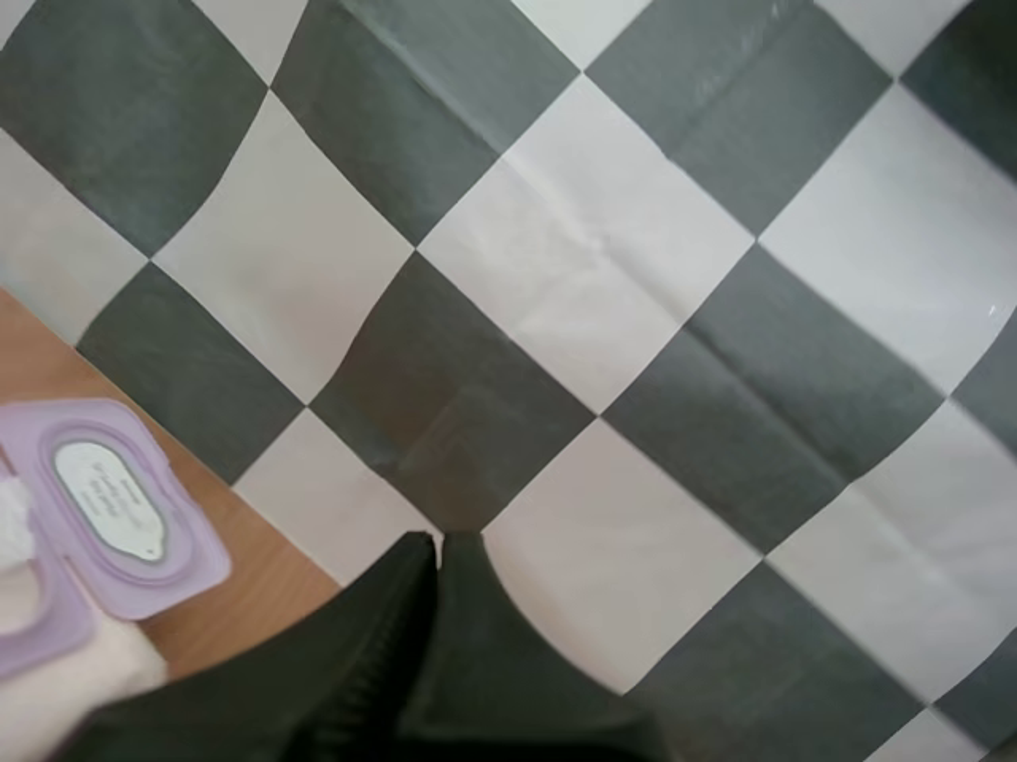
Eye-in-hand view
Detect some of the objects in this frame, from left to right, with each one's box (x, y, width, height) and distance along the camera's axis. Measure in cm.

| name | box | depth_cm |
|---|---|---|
| black and white checkered cloth | [0, 0, 1017, 762] | 37.7 |
| purple wet wipes pack | [0, 398, 230, 280] | 26.5 |

